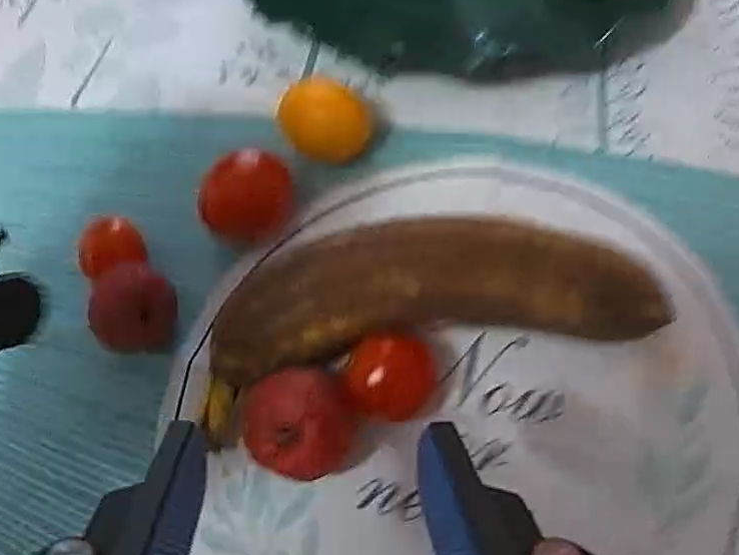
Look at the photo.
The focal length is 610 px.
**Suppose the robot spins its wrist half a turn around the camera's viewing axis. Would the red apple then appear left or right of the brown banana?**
right

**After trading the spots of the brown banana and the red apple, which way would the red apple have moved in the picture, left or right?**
right

